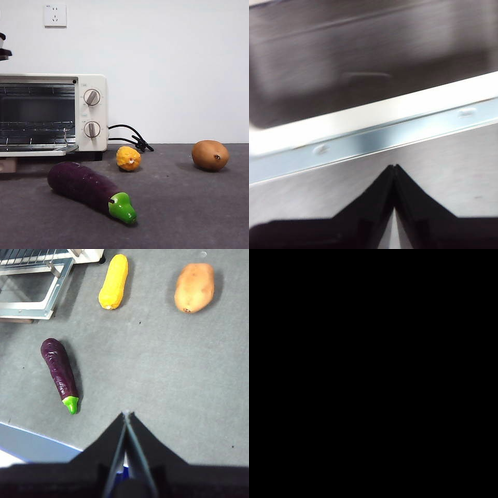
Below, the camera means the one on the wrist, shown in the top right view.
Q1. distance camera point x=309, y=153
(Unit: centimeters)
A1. Looks like 20.1 centimeters.

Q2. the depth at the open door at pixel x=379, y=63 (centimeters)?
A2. Maybe 23.0 centimeters.

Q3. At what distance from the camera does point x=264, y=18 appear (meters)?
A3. 0.224 meters from the camera.

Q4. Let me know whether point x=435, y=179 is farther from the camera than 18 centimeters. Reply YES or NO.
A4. YES

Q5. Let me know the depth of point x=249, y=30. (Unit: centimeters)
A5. Approximately 22.7 centimeters.

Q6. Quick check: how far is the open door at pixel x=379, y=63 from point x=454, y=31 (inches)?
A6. About 3.1 inches, straight-line.

